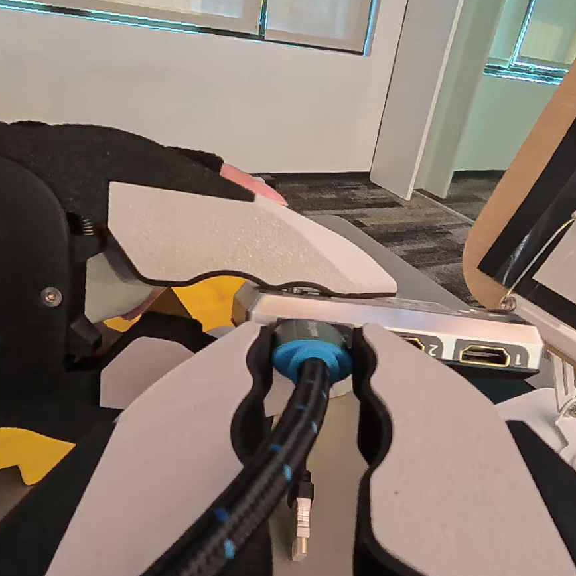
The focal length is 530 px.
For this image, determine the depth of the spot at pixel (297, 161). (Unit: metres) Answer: Measured from the camera, the spot at pixel (297, 161) is 3.486 m away.
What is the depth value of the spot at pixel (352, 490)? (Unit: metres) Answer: The camera is separated from the spot at pixel (352, 490) by 0.380 m.
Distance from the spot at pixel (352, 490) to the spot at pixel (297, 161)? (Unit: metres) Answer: The straight-line distance between the spot at pixel (297, 161) and the spot at pixel (352, 490) is 3.234 m.
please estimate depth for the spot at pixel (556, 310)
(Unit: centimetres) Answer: The spot at pixel (556, 310) appears at a camera distance of 35.9 cm.
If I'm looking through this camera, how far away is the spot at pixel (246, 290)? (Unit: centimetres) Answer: In camera coordinates, the spot at pixel (246, 290) has a depth of 17.0 cm.
